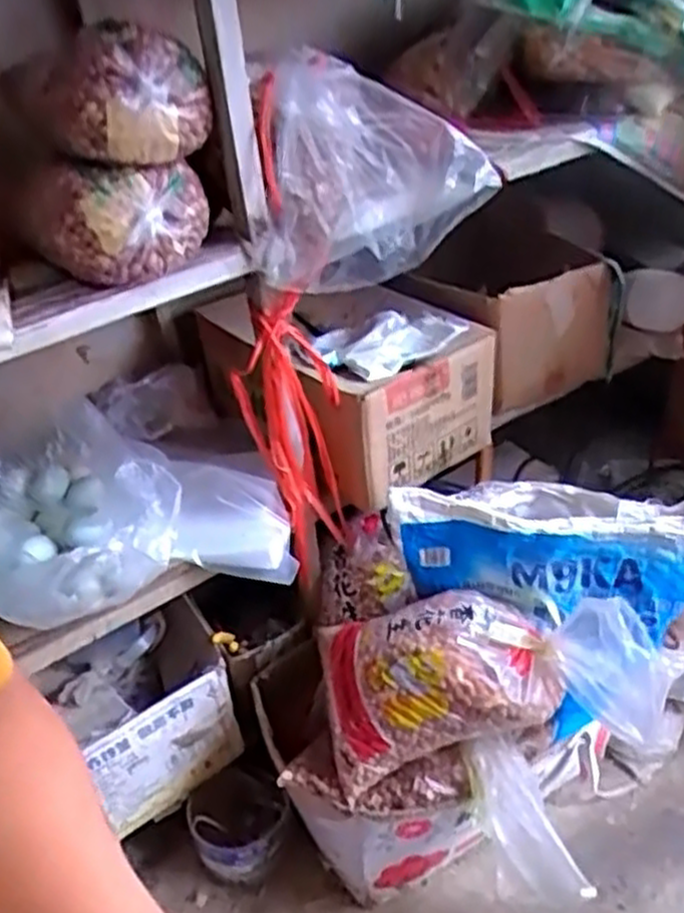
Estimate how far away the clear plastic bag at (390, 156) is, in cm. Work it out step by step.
Opposite edges: (273, 178), (501, 178)
Physical size ≈ 23.8 cm
Size in the image = 501 − 273 = 228 px
Focal length ≈ 800 px
Depth = focal length × physical size / size in the image = 800 × 23.8 / 228 = 83.5 cm
